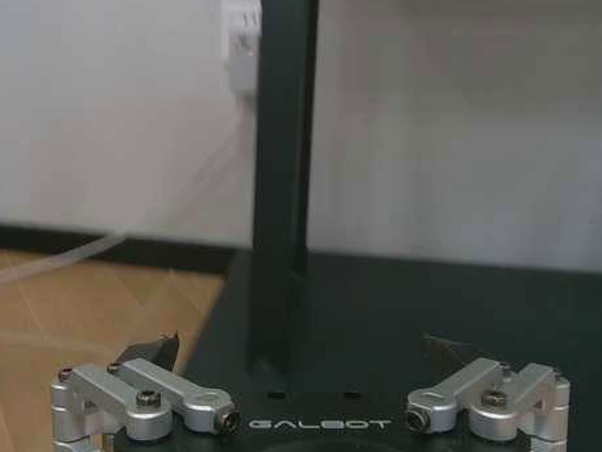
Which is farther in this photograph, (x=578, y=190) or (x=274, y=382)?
(x=578, y=190)

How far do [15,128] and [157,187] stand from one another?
263 millimetres

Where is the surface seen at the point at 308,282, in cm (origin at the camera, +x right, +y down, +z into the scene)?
(1.0, 7.3, 66.6)

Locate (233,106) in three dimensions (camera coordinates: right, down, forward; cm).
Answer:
(-10.1, -18.0, 77.0)

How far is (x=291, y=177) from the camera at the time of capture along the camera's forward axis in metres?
0.462

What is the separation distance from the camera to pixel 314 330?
0.567 meters

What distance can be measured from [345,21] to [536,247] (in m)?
0.432

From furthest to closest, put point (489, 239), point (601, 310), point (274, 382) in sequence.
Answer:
1. point (489, 239)
2. point (601, 310)
3. point (274, 382)

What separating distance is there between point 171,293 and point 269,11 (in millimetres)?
486

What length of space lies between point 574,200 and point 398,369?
41.7 centimetres

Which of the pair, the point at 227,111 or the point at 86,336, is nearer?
the point at 86,336

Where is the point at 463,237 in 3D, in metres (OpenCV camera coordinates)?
(0.245, 0.018, 0.792)

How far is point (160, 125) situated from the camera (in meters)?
0.800

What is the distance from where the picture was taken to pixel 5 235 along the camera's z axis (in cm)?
89.5

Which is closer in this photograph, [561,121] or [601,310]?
[601,310]

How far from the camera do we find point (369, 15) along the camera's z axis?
27.39 inches

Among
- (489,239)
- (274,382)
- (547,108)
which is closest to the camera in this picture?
(274,382)

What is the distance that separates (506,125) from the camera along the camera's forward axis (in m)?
0.724

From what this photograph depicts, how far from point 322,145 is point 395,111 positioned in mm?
116

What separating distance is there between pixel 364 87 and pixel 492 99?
174 mm

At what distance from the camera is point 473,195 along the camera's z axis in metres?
0.768

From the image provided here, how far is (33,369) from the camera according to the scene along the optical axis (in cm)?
61.0

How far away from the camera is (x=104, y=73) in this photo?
78.0 centimetres
